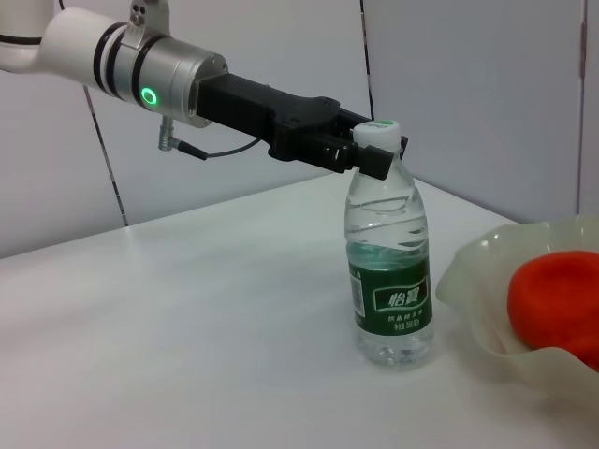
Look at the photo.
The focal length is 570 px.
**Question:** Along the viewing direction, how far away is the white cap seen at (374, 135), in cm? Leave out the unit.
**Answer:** 36.0

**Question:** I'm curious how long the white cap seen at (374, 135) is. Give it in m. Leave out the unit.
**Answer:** 0.030

